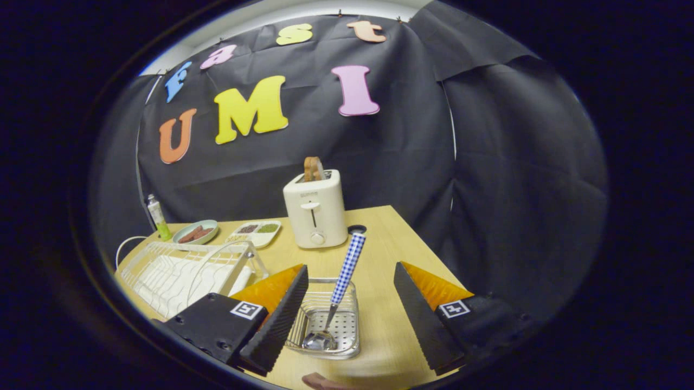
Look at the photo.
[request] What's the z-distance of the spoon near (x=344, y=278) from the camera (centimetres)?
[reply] 13.7 cm
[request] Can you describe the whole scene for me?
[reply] A wide-angle camera looks over a light wooden table holding a white toaster with bread in it, a wire rack, a metal basket with a blue and white handled utensil, and some dishes of food. Behind the table hangs a black cloth with colourful letters spelling "Fast UMI". Two dark gripper fingers with orange parts reach in from the bottom of the view.
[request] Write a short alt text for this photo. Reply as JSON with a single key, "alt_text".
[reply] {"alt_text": "Gripper camera view of a wooden table with a white toaster, a wire dish rack and a utensil with a checkered handle in a metal basket, in front of a black cloth with colourful letters."}
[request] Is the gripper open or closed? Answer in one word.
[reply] Open
